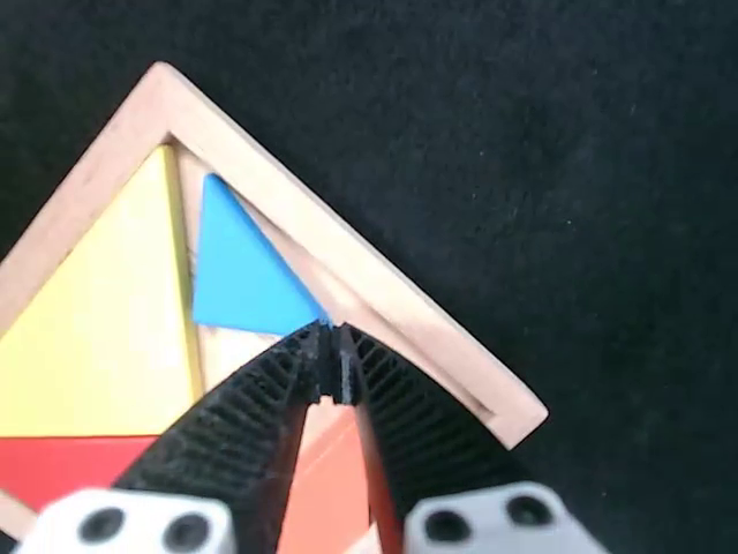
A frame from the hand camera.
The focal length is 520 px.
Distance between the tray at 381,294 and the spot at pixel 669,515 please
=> As the crow flies, the tray at 381,294 to the spot at pixel 669,515 is 108 millimeters.
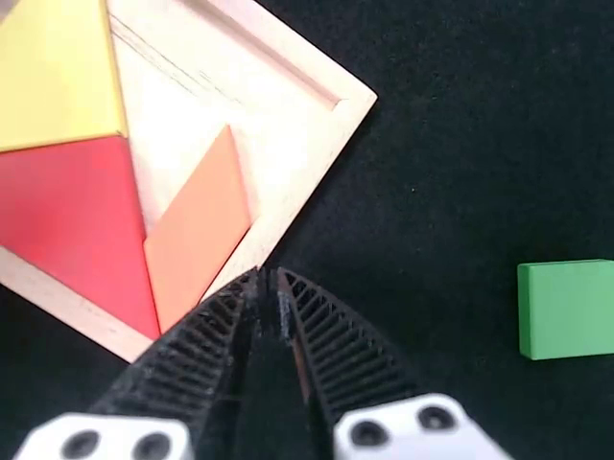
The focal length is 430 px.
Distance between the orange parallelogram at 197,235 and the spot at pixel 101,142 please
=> As the crow flies, the orange parallelogram at 197,235 to the spot at pixel 101,142 is 45 millimeters.
